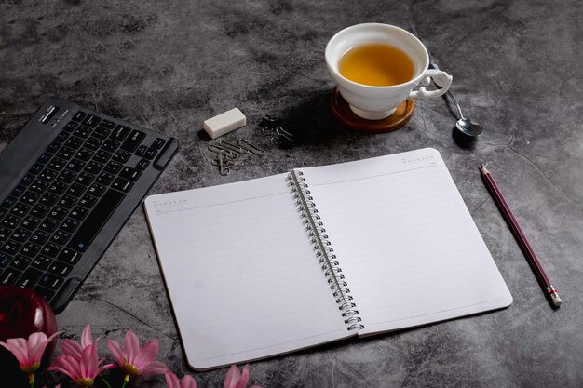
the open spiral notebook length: 0.286 meters.
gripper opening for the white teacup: 0.094 meters.
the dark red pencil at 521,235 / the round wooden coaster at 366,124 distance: 0.188 meters.
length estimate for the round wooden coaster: 0.078 meters.
